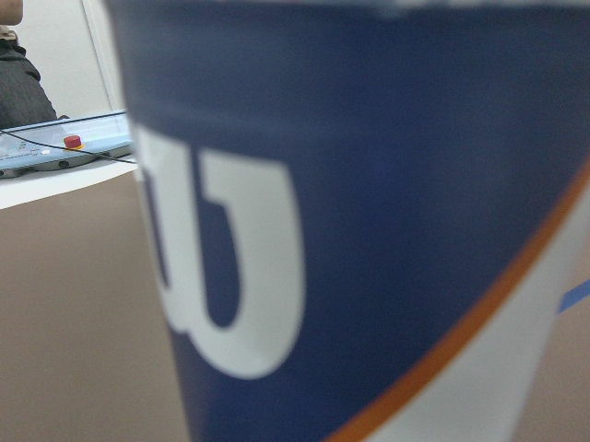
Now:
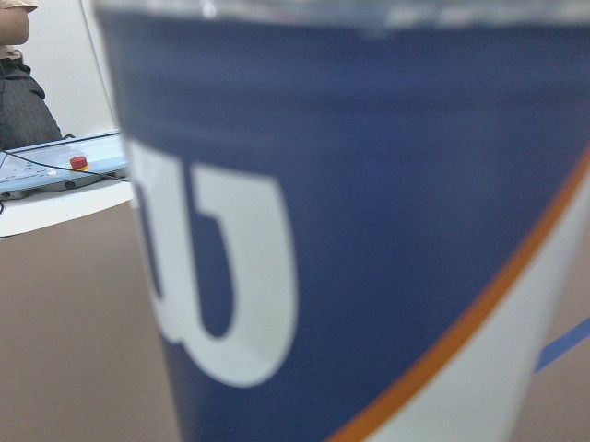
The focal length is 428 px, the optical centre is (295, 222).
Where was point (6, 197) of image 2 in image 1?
[1, 176]
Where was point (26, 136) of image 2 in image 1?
[21, 117]
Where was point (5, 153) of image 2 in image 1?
[1, 132]
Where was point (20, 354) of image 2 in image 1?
[8, 319]
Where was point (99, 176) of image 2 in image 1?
[93, 155]
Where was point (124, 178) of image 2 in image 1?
[120, 158]
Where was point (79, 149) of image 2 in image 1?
[74, 129]
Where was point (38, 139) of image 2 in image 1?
[33, 120]
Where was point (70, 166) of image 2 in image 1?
[64, 145]
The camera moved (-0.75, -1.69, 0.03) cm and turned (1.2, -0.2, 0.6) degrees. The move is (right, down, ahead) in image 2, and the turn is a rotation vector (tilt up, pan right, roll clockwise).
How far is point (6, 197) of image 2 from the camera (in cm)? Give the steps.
Same point in image 1: (1, 176)
Lens distortion: small
Corrected for the turn = (1, 176) rotated by (-1.2, 0.2, -0.6) degrees = (3, 188)
Disparity in y = 188 - 197 = -9 px, too small to triangulate
Depth by eye ~ 77.2 cm
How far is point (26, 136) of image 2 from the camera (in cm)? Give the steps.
Same point in image 1: (21, 117)
Lens distortion: small
Corrected for the turn = (21, 117) rotated by (-1.2, 0.2, -0.6) degrees = (23, 130)
Disparity in y = 130 - 136 = -6 px, too small to triangulate
Depth by eye ~ 106.6 cm
